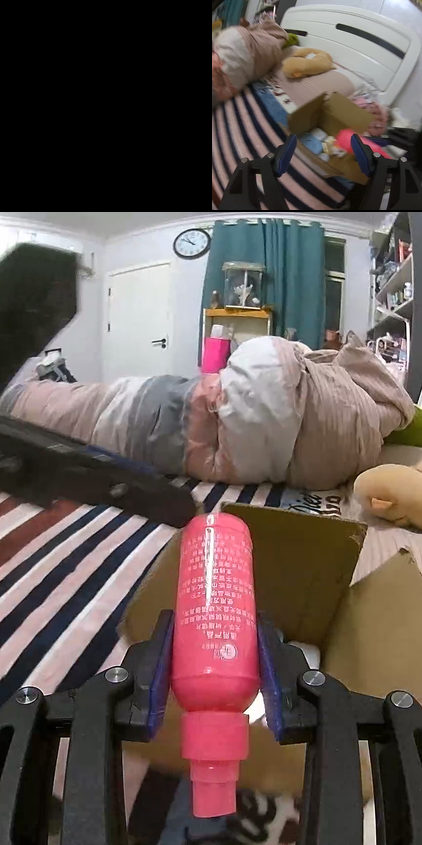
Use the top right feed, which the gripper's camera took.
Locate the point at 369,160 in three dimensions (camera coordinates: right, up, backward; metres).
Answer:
(0.044, -0.047, -0.066)

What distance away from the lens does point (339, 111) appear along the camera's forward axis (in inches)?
11.35

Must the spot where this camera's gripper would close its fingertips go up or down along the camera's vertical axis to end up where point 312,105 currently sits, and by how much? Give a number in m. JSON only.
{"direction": "up", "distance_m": 0.038}

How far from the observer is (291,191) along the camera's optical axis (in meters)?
0.20

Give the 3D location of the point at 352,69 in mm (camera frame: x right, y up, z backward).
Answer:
(246, 251, -638)

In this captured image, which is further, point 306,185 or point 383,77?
point 383,77

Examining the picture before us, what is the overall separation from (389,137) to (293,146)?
0.17 metres

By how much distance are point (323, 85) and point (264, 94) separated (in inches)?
12.13

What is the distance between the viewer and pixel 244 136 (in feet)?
0.94

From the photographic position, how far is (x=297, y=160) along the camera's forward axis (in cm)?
28.1

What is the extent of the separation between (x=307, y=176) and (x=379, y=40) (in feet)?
2.55

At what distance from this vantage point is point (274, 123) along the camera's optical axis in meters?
0.37

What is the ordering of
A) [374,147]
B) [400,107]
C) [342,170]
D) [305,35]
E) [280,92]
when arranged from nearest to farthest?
[374,147]
[342,170]
[280,92]
[400,107]
[305,35]

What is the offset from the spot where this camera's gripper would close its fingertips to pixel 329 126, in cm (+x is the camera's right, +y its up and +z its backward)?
(3.3, -3.0, -19.7)

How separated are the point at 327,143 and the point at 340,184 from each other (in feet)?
0.51

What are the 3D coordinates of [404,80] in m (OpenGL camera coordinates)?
(0.523, 0.162, -0.413)

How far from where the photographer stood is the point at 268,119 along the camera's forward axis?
1.219 ft

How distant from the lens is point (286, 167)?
0.250 ft

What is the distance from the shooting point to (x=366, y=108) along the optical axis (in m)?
0.51

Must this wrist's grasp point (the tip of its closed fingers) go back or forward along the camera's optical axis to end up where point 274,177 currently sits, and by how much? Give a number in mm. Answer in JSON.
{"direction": "back", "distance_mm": 76}

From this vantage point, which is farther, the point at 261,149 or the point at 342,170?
the point at 261,149

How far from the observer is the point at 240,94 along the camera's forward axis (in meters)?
0.43

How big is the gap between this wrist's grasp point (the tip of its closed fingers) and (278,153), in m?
0.07

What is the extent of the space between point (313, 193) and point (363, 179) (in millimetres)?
171

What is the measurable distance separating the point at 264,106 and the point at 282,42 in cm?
41.5

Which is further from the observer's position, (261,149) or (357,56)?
(357,56)

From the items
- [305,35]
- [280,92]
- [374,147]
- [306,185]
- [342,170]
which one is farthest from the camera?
[305,35]
